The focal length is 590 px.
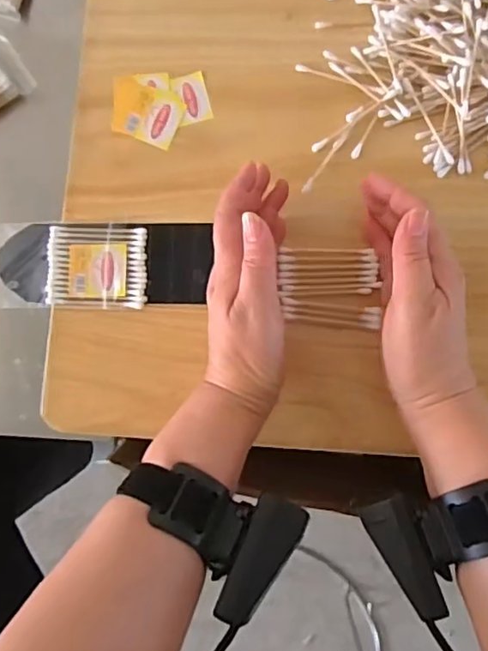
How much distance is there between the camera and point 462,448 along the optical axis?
1.100 ft

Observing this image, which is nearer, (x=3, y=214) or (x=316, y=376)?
(x=316, y=376)

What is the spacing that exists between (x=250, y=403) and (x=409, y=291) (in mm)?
114

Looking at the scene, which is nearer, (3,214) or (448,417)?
(448,417)

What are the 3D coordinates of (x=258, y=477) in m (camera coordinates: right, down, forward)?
(0.013, 0.128, 0.508)

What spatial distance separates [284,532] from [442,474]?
9.6cm

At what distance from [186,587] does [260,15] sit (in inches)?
15.78

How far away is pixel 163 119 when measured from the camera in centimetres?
44.3

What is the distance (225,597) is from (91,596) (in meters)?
0.08

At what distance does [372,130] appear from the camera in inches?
17.04

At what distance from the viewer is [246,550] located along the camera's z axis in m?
0.34

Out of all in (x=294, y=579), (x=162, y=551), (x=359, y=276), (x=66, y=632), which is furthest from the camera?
(x=294, y=579)

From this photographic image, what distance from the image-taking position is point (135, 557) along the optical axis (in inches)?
11.99

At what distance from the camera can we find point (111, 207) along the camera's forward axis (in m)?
0.44

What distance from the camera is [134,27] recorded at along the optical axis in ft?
1.48

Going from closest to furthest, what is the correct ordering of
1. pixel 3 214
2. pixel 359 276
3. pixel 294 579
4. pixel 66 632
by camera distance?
1. pixel 66 632
2. pixel 359 276
3. pixel 3 214
4. pixel 294 579

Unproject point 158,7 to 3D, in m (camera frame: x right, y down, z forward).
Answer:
(-0.068, -0.252, 0.450)

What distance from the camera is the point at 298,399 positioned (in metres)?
0.43

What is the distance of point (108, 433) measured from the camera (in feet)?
1.49

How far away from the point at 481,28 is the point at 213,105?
200mm

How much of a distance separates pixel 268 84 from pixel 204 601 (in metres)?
0.76

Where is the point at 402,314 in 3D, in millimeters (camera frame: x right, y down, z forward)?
(92, -7, 339)

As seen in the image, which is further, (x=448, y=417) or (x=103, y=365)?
(x=103, y=365)
